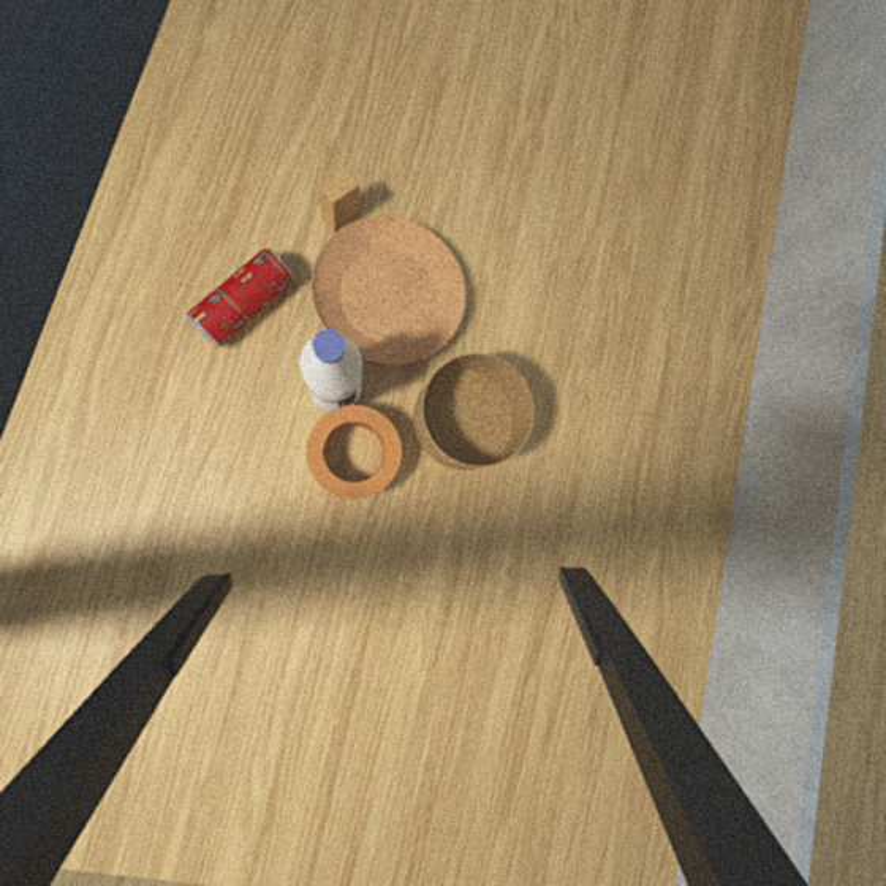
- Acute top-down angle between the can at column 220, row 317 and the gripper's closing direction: 46°
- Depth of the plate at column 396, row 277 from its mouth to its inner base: 2.4 centimeters
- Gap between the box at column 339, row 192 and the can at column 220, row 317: 8.9 centimeters
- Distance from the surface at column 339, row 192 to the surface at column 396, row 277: 12.7 centimeters
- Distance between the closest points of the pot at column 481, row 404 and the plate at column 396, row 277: 2.5 centimeters
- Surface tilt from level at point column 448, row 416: 0°
